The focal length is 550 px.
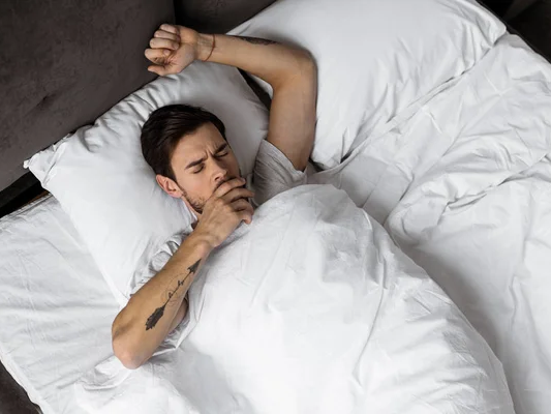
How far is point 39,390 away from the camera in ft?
3.53

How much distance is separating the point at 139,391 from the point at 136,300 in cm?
17

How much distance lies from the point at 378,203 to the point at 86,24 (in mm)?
743

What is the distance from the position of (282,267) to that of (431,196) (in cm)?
44

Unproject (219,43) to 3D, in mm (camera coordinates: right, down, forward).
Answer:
(-128, -374, 1261)

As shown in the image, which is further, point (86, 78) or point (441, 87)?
point (441, 87)

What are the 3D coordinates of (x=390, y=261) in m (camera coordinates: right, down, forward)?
(0.22, 0.11, 1.07)

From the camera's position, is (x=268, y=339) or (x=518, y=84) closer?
(x=268, y=339)

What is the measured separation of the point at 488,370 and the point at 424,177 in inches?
20.0

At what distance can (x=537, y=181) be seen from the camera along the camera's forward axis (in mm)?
1238

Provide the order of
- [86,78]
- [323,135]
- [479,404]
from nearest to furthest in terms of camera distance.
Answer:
1. [479,404]
2. [86,78]
3. [323,135]

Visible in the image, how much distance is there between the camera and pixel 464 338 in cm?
98

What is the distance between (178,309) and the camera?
1059 mm

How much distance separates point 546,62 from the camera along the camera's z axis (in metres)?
1.39

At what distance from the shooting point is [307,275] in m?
1.03

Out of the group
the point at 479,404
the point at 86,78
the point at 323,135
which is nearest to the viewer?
the point at 479,404

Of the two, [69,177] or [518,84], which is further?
[518,84]

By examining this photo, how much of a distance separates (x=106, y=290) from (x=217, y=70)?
0.57 meters

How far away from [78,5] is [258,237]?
543mm

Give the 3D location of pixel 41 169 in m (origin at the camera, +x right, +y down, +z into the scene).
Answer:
(-0.49, -0.08, 1.17)

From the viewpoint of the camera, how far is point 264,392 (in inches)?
40.7

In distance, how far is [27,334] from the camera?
1117mm

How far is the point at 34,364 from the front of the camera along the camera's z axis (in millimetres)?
1097
